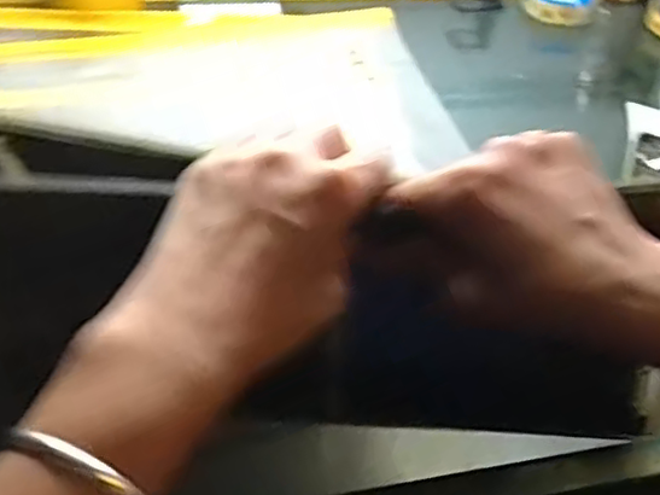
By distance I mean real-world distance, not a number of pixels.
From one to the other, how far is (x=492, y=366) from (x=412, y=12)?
2.033 ft

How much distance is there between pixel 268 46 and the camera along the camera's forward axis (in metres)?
0.763

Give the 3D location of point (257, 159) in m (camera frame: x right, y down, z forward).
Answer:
(-0.025, -0.032, 0.284)

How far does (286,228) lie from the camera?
27.0 cm

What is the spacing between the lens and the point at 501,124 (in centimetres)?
98.9

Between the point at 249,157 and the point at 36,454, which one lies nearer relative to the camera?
the point at 36,454

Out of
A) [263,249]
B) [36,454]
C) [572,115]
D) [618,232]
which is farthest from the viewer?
[572,115]

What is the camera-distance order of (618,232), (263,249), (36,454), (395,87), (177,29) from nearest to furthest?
(36,454), (263,249), (618,232), (395,87), (177,29)

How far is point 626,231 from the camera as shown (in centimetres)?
29.9

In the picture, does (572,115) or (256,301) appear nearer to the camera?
(256,301)

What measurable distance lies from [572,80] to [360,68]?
15.16 inches

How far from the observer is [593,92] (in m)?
1.033

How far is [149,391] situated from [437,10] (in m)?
0.771

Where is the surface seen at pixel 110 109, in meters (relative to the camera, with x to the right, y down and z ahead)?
(-0.194, -0.124, 0.717)

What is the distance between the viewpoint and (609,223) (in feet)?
0.965

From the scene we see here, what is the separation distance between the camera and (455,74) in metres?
0.962

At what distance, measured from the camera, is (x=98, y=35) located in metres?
0.809

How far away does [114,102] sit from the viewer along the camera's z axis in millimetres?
720

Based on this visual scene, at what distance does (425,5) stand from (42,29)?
422 mm

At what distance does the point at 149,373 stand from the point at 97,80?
1.772 feet

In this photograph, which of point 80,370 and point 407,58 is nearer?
point 80,370

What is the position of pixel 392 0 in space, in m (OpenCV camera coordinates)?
(0.075, -0.290, 0.902)

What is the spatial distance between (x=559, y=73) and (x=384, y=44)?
1.034 feet
